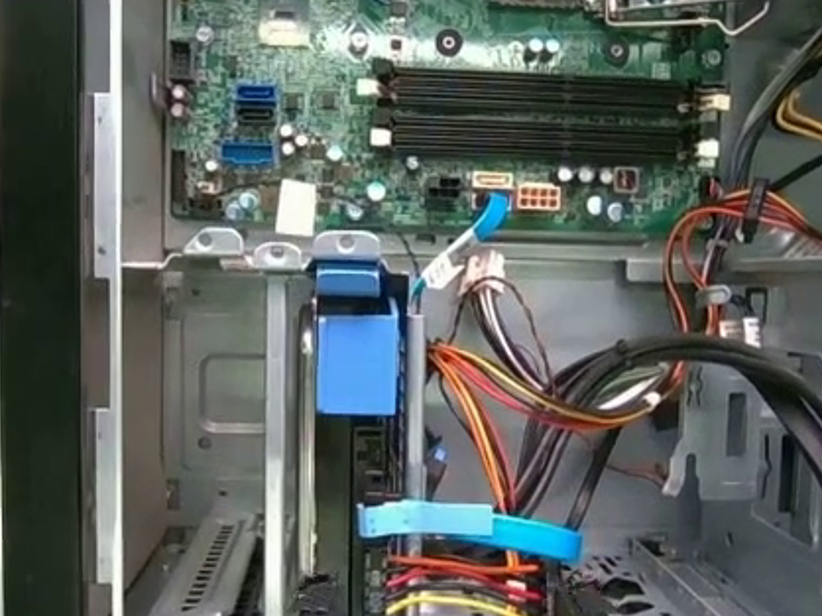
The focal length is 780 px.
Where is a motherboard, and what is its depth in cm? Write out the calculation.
Location: (392, 52)
Opposite edges: (170, 37), (724, 41)
Span in the image = √((724 - 170)² + (41 - 37)²) = 554 px
Actual span ≈ 24.6 cm
Depth = focal length · actual span / span in the image = 780 · 24.6 / 554 = 34.6 cm
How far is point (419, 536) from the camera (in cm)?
22.0
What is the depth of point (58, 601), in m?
0.190
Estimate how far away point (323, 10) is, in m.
0.339
